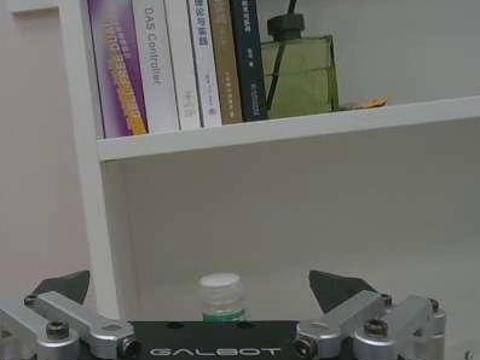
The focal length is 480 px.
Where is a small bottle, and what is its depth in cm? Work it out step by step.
Location: (220, 290)
Endpoints: (202, 298), (243, 296)
Span in pixels = √((243 − 202)² + (298 − 296)²) = 41 px
Real span ≈ 3.8 cm
Depth = focal length × real span ÷ span in pixels = 480 × 3.8 ÷ 41 = 44.5 cm
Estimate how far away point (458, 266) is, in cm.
67.2
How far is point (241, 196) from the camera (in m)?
0.66
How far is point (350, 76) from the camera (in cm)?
65.3
